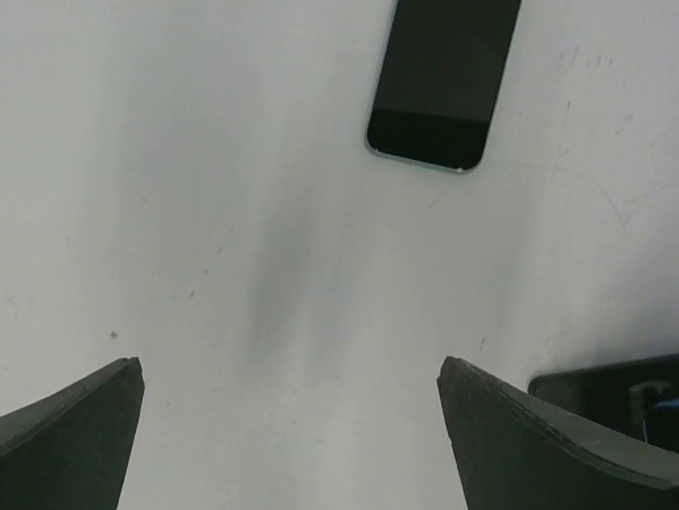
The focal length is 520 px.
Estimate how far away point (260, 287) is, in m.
0.318
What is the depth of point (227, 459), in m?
0.323
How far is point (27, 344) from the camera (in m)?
0.328
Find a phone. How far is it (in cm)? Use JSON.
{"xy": [451, 35], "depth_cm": 29.9}
